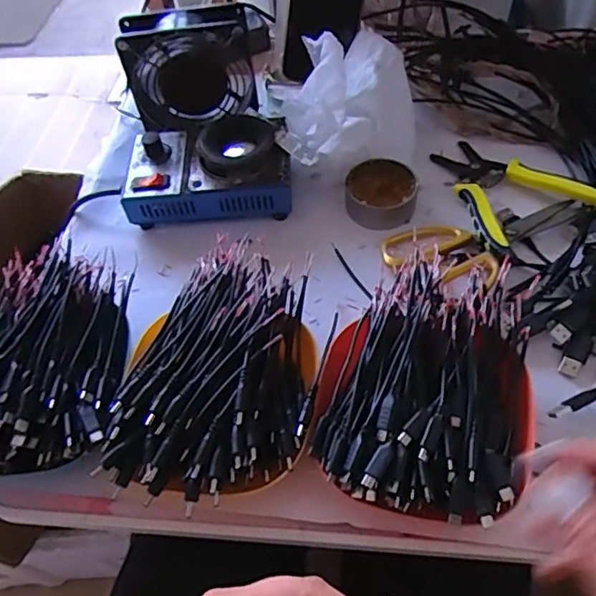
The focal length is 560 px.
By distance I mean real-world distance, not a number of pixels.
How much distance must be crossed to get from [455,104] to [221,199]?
25.2cm

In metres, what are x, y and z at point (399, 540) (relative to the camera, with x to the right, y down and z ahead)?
(0.064, 0.153, 0.353)

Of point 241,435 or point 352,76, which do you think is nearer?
point 241,435

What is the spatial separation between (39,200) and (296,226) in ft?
1.50

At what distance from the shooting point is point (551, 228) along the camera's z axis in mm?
480

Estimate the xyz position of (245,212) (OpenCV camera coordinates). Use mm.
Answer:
(-48, -78, 511)

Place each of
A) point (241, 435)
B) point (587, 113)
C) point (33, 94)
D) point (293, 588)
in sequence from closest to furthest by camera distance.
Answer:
point (293, 588)
point (241, 435)
point (587, 113)
point (33, 94)

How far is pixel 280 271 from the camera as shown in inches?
16.90

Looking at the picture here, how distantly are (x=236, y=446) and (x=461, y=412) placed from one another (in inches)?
5.56

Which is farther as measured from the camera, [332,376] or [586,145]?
[586,145]

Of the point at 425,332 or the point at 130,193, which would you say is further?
the point at 130,193

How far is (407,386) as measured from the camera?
0.35 meters

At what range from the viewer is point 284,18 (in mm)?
593

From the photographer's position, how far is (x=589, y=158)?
19.88 inches

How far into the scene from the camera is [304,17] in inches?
22.90

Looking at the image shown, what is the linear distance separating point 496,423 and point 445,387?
39 millimetres

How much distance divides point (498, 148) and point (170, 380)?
0.39m

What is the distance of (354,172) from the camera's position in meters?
0.51

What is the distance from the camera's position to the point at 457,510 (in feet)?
1.06

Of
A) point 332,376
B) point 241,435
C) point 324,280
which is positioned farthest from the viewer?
point 324,280

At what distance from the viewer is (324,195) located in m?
0.54

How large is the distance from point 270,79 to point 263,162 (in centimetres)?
17.5

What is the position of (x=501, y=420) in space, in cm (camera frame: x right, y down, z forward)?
(12.9, 7.8, 35.6)
